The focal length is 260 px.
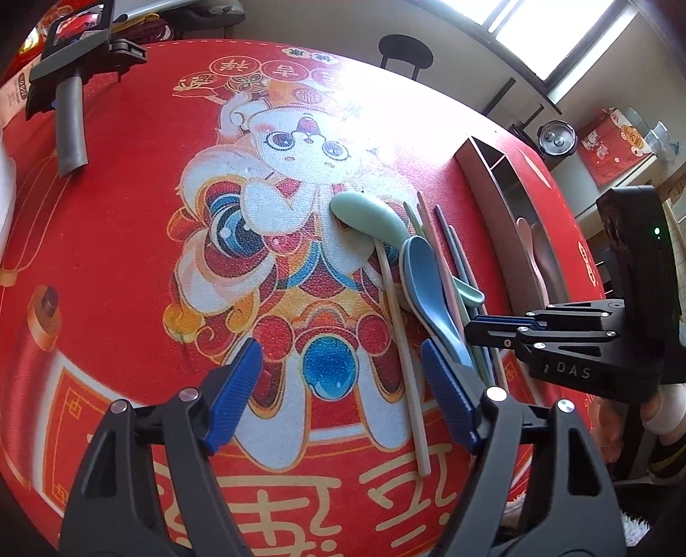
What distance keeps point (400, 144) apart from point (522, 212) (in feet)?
0.64

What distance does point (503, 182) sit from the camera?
32.9 centimetres

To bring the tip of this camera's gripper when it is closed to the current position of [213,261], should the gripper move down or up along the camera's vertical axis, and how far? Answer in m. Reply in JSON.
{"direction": "up", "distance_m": 0.044}

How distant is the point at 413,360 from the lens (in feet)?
0.57

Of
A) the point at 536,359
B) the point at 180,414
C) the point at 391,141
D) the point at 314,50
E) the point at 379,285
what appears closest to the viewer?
the point at 180,414

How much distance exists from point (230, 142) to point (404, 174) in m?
0.17

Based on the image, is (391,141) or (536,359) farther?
(391,141)

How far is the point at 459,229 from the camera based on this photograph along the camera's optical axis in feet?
0.83

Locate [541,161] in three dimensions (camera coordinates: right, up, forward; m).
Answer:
(0.600, 0.344, 0.574)

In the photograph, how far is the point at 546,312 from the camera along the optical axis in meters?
0.16

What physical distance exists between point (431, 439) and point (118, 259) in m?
0.25

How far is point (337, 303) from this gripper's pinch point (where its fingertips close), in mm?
45

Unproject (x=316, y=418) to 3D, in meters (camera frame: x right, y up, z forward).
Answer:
(-0.015, -0.083, 0.137)

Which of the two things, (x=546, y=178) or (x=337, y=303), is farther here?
(x=546, y=178)

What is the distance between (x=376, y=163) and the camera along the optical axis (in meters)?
0.25

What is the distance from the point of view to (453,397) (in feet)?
0.26

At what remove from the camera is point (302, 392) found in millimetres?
141

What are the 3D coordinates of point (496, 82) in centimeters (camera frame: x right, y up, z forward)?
(84.8, 106.3, 97.6)

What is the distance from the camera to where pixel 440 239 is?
235 mm

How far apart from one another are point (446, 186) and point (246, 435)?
30.3 cm

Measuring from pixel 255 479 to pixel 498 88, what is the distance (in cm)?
173.6

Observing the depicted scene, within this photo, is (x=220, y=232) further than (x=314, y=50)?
No

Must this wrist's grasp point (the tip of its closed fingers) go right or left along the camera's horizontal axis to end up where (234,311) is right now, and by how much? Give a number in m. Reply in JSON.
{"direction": "left", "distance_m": 0.064}

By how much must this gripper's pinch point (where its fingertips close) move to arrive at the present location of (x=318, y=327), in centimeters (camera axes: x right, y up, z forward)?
(-1.5, 0.2, 3.0)

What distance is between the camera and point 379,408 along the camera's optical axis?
152 mm

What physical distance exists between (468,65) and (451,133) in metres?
1.09

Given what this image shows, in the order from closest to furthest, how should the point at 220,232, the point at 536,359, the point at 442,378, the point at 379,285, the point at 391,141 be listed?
the point at 442,378 → the point at 536,359 → the point at 220,232 → the point at 379,285 → the point at 391,141
